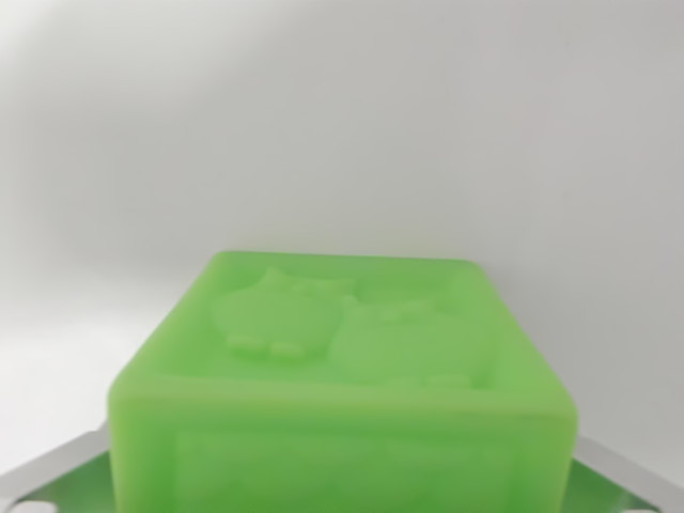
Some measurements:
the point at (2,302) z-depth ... 11.3 centimetres
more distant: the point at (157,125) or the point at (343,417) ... The point at (157,125)
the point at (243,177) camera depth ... 10.4 centimetres
